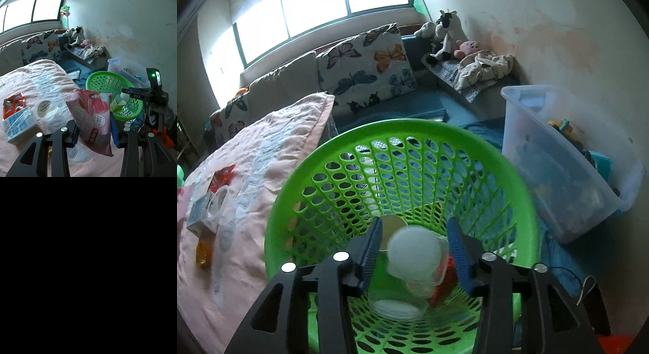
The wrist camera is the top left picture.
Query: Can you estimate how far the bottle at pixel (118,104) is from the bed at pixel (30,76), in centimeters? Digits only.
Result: 41.1
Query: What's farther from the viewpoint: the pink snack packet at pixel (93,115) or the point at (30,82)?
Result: point at (30,82)
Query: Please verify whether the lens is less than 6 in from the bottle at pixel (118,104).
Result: No
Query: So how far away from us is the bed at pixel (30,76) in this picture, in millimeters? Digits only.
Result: 330
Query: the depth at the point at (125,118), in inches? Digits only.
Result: 9.4
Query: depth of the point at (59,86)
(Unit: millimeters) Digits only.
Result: 310
